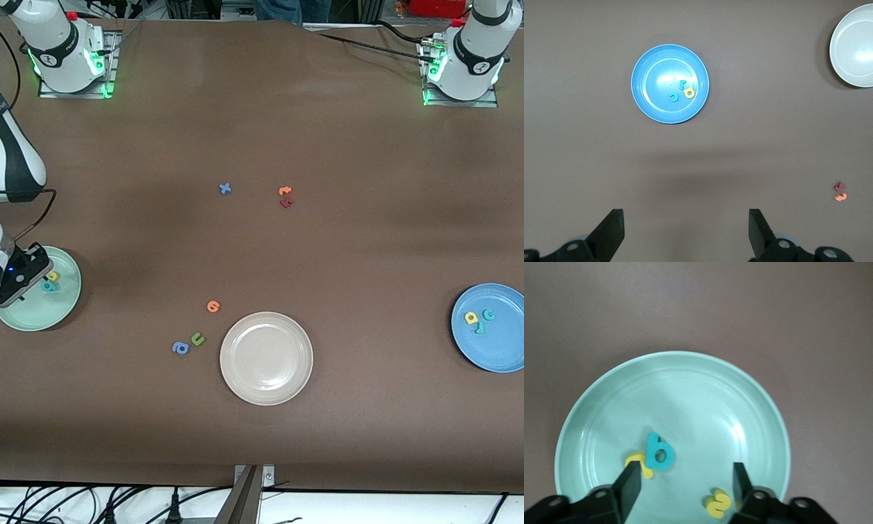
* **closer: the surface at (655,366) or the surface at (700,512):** The surface at (655,366).
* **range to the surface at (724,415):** 21.0 cm.
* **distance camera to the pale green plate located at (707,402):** 20.8 cm.
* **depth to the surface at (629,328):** 20.0 cm.
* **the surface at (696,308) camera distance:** 20.5 cm.
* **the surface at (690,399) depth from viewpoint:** 20.6 cm.
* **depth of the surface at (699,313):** 20.6 cm.
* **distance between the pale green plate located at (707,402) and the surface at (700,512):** 10.8 cm.
